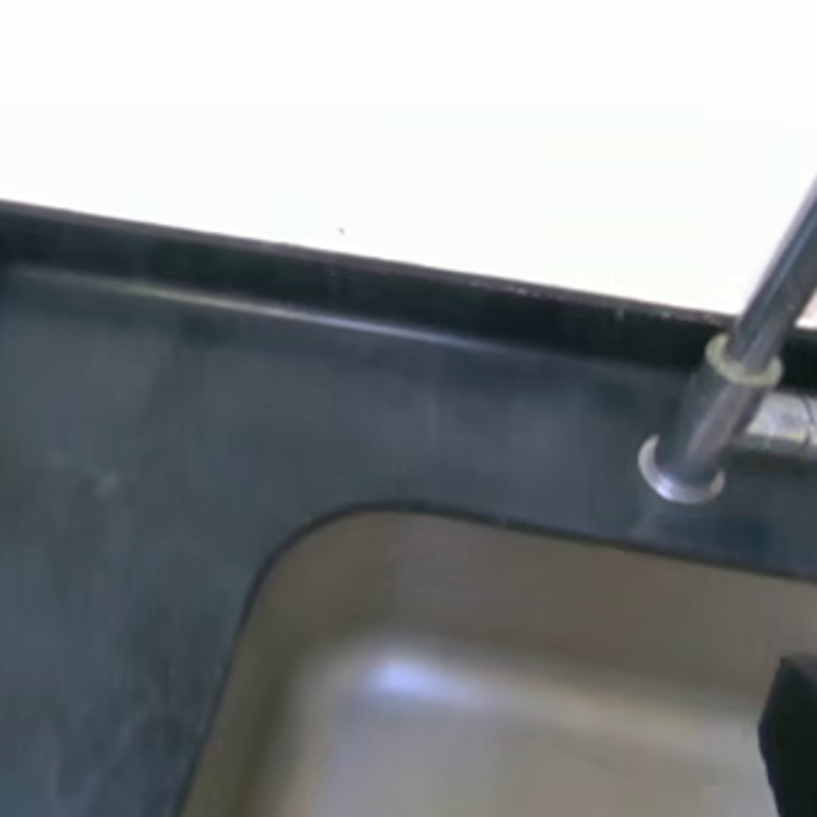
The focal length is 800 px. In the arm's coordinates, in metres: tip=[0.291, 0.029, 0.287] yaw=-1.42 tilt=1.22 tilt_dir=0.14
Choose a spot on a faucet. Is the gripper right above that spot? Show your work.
Faucet: at (735, 414)
Going straight down, the gripper lands: below the image
Gap right in the image ≈ 0.183 m
Gap up in the image ≈ 0.231 m
Image right, in the arm's axes = (cos(yaw), sin(yaw)) = (cos(-1.42), sin(-1.42)) = (0.150, -0.989)
Image up, in the arm's axes = (-sin(yaw), cos(yaw)) = (0.989, 0.150)
Move = gap right * image right + gap up * image up = 0.183 * (0.150, -0.989) + 0.231 * (0.989, 0.150) = (0.256, -0.146) m
Target = tip + move = (0.291, 0.029) + (0.256, -0.146) = (0.547, -0.117) m
Length of the move = sqrt(0.256^2 + (-0.146)^2) = 0.295 m
Lined up (within 0.02 m)? 0.295 >= 0.02, so no
